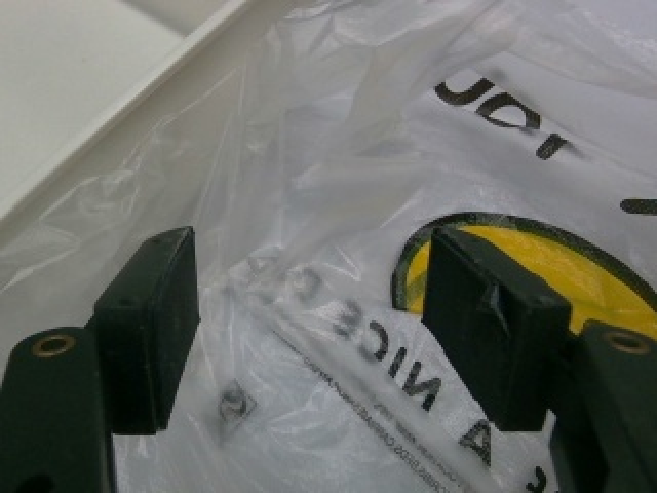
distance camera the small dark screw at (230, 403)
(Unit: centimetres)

16.7 centimetres

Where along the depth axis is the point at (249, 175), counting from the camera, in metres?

0.177 metres

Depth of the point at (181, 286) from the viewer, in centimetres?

8.9 centimetres

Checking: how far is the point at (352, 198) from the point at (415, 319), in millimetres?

57 millimetres

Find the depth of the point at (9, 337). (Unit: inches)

4.5 inches

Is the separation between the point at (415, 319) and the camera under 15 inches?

yep

